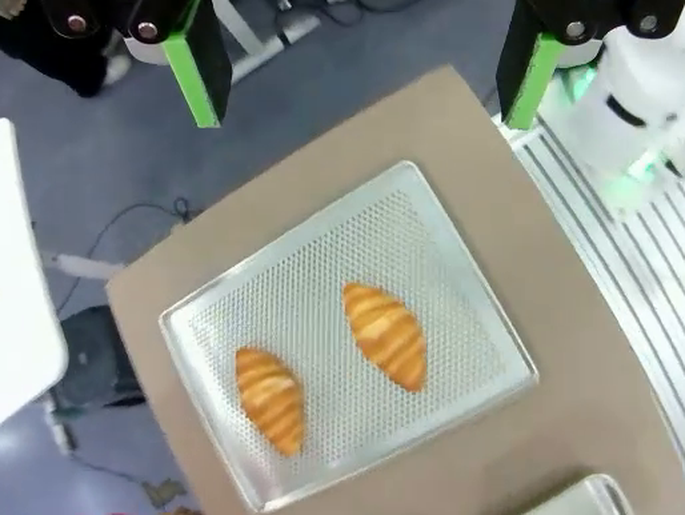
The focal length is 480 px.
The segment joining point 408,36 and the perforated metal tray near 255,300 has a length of 133 cm.
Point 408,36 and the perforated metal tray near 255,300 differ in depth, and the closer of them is the perforated metal tray near 255,300.
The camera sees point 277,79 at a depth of 168 cm.
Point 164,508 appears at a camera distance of 158 cm.
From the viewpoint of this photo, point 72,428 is 175 cm away.
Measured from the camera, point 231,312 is 63 cm away.
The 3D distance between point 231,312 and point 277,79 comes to 128 cm.
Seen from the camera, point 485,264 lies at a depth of 55 cm.
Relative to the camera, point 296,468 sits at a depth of 58 cm.
